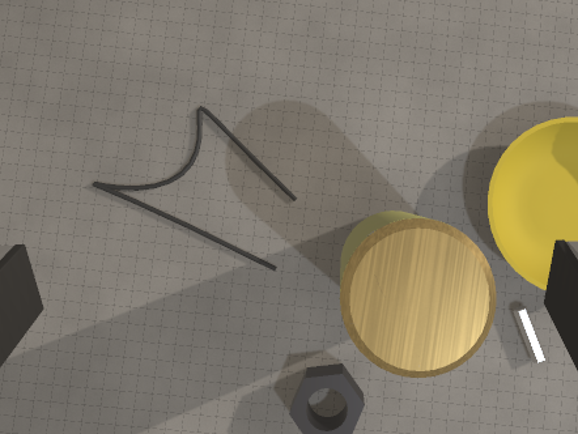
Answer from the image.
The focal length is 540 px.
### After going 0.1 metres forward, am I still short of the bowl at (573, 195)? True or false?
true

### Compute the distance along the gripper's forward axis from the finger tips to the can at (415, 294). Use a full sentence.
Moving straight along its axis, the tool tip reaches the level of the can at (415, 294) after 0.091 metres.

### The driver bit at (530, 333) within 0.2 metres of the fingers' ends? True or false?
false

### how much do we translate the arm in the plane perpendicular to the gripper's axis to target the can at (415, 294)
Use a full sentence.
Relative to where the gripper currently aims, the can at (415, 294) lies 0.038 metres right and 0.080 metres down.

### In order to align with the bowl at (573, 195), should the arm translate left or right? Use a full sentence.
From the hand's current position, the bowl at (573, 195) is to the right.

